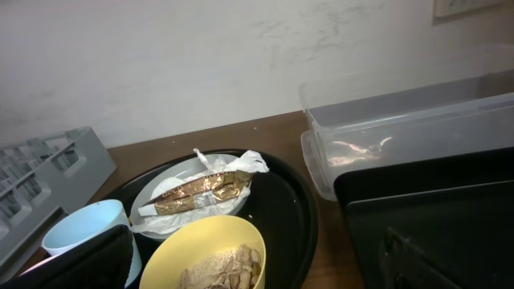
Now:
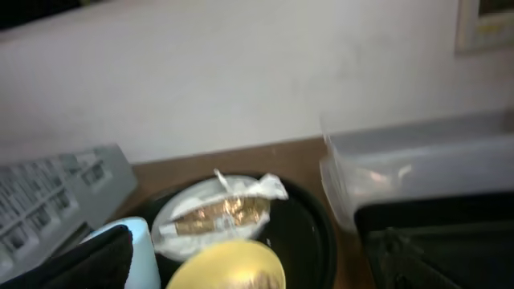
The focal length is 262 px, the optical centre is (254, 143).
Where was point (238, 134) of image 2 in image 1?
[219, 112]
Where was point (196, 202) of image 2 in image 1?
[176, 182]
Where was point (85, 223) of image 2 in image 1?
[60, 209]
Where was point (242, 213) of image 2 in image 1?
[222, 189]
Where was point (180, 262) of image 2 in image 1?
[160, 242]
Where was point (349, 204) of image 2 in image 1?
[330, 173]
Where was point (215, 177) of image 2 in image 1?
[195, 157]
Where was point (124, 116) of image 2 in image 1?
[96, 97]
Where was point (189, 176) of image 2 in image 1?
[169, 156]
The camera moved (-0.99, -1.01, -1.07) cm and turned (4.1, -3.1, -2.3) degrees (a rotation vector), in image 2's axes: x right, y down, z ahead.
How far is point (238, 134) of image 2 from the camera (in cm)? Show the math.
Match in image 1: (219, 112)
Lens distortion: small
Without the rotation = (219, 112) rotated by (-4.1, 3.1, 2.3) degrees = (234, 130)
Shift in x = 234 - 238 = -4 px, too small to triangulate
Estimated depth ≈ 64.5 cm
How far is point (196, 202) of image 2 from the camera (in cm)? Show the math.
Match in image 1: (176, 182)
Lens distortion: small
Without the rotation = (176, 182) rotated by (-4.1, 3.1, 2.3) degrees = (188, 198)
Shift in x = 188 - 196 = -8 px, too small to triangulate
Estimated depth ≈ 41.8 cm
